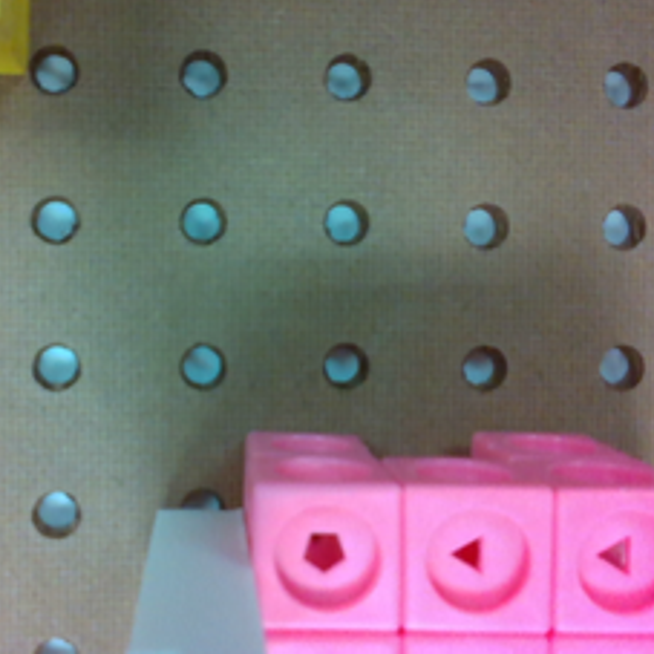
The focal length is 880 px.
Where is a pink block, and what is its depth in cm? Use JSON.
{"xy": [476, 522], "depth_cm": 12.3}
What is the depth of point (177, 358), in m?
0.155
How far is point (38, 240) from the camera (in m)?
0.152
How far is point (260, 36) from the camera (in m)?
0.154
